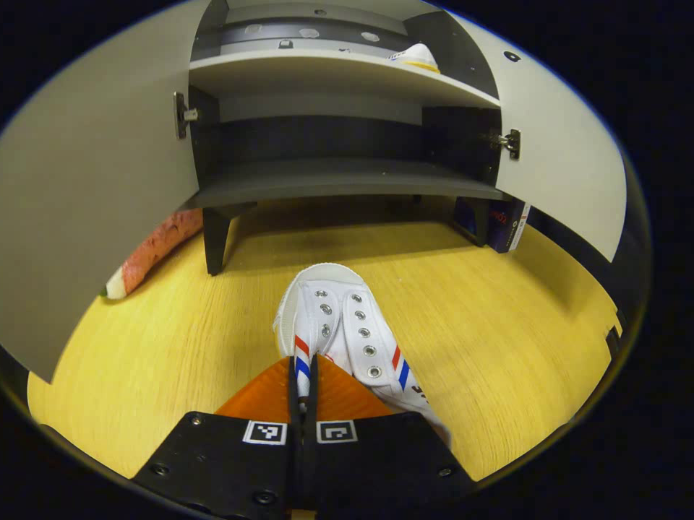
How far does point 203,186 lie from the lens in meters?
0.229

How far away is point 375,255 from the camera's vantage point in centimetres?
34.2

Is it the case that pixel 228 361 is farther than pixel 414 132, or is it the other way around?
pixel 414 132

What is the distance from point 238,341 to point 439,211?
0.519 m

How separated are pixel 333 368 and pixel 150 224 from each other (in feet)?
0.558

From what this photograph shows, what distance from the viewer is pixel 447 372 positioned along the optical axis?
18.1 cm

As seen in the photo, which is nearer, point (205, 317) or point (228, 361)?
point (228, 361)

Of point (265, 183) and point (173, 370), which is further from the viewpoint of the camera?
point (265, 183)

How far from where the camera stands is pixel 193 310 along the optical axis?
0.704 ft

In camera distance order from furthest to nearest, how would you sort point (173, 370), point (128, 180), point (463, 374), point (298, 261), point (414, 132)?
point (414, 132) → point (298, 261) → point (463, 374) → point (173, 370) → point (128, 180)

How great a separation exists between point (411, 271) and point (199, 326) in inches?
10.89

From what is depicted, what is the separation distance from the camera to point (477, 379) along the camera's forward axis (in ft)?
0.560

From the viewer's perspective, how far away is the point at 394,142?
1.578ft

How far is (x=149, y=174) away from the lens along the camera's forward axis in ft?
0.373

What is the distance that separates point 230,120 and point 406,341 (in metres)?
0.519

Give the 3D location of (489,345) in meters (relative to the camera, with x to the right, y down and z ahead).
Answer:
(0.165, 0.104, 0.206)

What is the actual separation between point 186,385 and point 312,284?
0.158 metres

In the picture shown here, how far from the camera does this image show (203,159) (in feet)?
0.793

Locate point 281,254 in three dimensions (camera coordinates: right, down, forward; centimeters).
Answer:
(-9.4, -0.9, 32.5)

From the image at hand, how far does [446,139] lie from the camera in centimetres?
41.3

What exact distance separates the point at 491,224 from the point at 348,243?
0.927ft

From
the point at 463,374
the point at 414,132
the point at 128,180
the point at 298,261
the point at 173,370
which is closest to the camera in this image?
the point at 128,180

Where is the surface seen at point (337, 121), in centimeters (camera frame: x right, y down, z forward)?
(-0.5, -33.7, 41.5)
